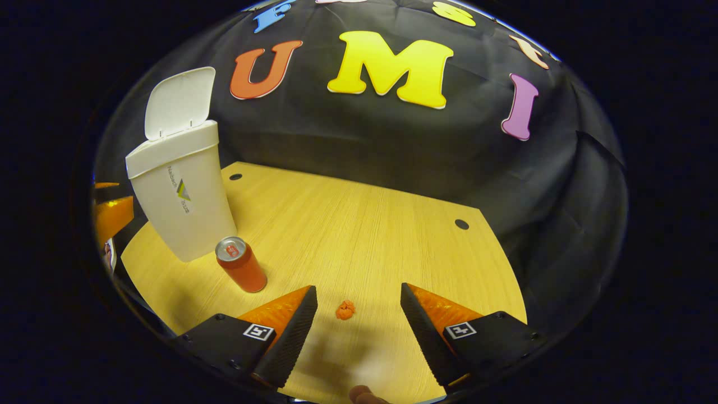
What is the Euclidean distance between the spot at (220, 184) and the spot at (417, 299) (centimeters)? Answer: 34.7 cm
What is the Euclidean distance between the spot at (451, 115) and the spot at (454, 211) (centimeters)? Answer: 37.1 cm
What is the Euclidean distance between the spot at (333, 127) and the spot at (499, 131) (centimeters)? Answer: 56.3 cm
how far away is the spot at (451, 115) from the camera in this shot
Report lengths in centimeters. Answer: 43.6 cm
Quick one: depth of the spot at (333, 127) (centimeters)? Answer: 52.5 cm
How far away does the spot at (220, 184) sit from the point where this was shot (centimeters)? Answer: 24.9 cm
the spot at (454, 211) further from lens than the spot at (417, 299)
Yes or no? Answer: Yes
